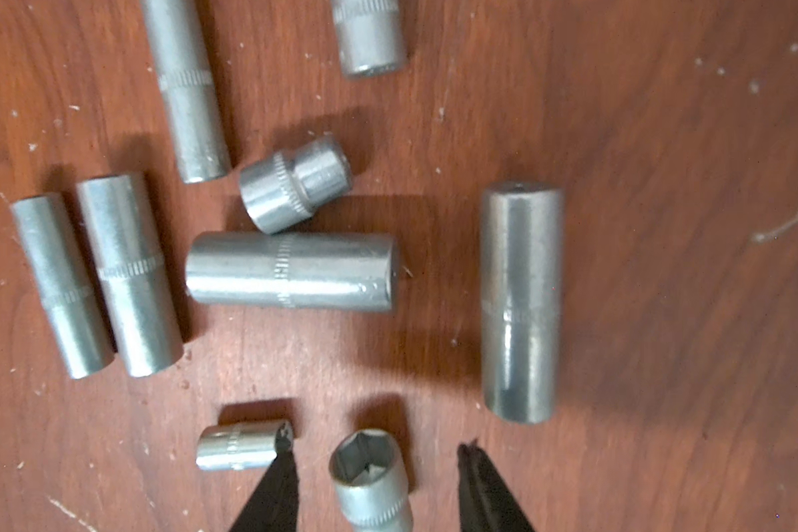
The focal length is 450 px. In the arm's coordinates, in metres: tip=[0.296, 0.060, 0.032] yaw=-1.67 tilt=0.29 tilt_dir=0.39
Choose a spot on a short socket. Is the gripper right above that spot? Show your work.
Short socket: at (367, 467)
Spot straight below the gripper: (403, 415)
Gap right in the image ≈ -0.007 m
Gap up in the image ≈ -0.006 m
Image right, in the arm's axes = (cos(yaw), sin(yaw)) = (cos(-1.67), sin(-1.67)) = (-0.099, -0.995)
Image up, in the arm's axes = (-sin(yaw), cos(yaw)) = (0.995, -0.099)
Move = gap right × image right + gap up × image up = -0.007 × (-0.099, -0.995) + (-0.006) × (0.995, -0.099) = (-0.005, 0.008) m
New position = tip + move = (0.296, 0.060) + (-0.005, 0.008) = (0.291, 0.068) m
Distance to move = √((-0.005)² + 0.008²) = 0.009 m
Lined up (within 0.02 m)? 0.009 < 0.02, so yes
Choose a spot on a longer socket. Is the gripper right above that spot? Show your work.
Longer socket: at (127, 255)
Spot straight below the gripper: (403, 415)
Gap right in the image ≈ -0.065 m
Gap up in the image ≈ 0.040 m
Image right, in the arm's axes = (cos(yaw), sin(yaw)) = (cos(-1.67), sin(-1.67)) = (-0.099, -0.995)
Image up, in the arm's axes = (-sin(yaw), cos(yaw)) = (0.995, -0.099)
Move = gap right × image right + gap up × image up = -0.065 × (-0.099, -0.995) + 0.040 × (0.995, -0.099) = (0.046, 0.061) m
New position = tip + move = (0.296, 0.060) + (0.046, 0.061) = (0.342, 0.121) m
Distance to move = √(0.046² + 0.061²) = 0.076 m
Lined up (within 0.02 m)? 0.076 ≥ 0.02, so no
